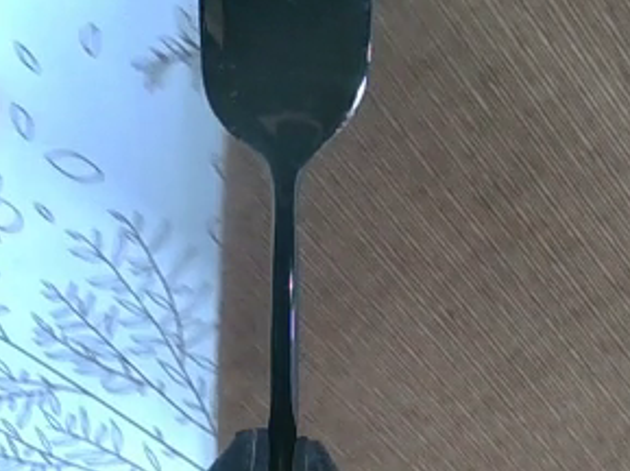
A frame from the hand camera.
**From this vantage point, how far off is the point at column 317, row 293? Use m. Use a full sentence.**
The distance between the lens and the point at column 317, row 293 is 0.173 m.

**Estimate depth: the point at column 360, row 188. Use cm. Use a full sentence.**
From the viewpoint of this photo, the point at column 360, row 188 is 16.6 cm away.

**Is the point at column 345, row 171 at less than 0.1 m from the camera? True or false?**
false

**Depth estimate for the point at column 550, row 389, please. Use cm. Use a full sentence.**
Looking through the camera, the point at column 550, row 389 is about 17.7 cm away.

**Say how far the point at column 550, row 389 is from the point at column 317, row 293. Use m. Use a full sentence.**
The real-world distance between the point at column 550, row 389 and the point at column 317, row 293 is approximately 0.053 m.

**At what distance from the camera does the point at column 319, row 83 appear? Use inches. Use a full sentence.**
Looking through the camera, the point at column 319, row 83 is about 5.1 in away.

